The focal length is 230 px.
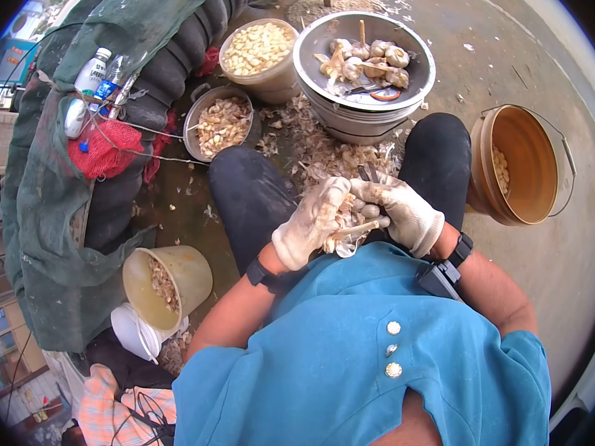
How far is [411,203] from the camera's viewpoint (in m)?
0.256

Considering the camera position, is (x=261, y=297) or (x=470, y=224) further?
(x=470, y=224)

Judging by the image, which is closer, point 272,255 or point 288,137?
point 272,255

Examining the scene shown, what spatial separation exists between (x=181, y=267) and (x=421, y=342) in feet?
2.526

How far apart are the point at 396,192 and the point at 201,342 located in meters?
0.339

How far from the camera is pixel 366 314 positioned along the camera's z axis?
0.223 meters

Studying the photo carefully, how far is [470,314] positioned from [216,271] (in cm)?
90.0

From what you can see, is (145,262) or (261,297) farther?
(145,262)

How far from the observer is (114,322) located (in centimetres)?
69.4

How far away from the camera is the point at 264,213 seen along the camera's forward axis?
39.6 cm

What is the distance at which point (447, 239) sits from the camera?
241mm

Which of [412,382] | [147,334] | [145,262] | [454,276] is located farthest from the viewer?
[145,262]

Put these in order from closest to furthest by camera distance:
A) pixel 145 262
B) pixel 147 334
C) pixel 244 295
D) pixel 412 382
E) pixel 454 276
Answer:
pixel 412 382 → pixel 454 276 → pixel 244 295 → pixel 147 334 → pixel 145 262

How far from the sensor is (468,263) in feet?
0.749

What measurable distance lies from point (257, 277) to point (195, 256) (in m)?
0.677

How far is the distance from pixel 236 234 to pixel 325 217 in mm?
193

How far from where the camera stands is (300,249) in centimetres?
28.6

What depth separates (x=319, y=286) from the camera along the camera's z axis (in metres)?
0.311

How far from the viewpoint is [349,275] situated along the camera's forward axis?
12.40 inches

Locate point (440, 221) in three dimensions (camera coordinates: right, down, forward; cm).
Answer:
(17.6, -0.2, 24.1)

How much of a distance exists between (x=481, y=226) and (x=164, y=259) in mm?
1186

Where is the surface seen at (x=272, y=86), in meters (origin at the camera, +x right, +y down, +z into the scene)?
(-0.075, -0.429, 0.620)

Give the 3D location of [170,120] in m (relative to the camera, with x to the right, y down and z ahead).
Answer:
(-0.588, -0.480, 0.864)
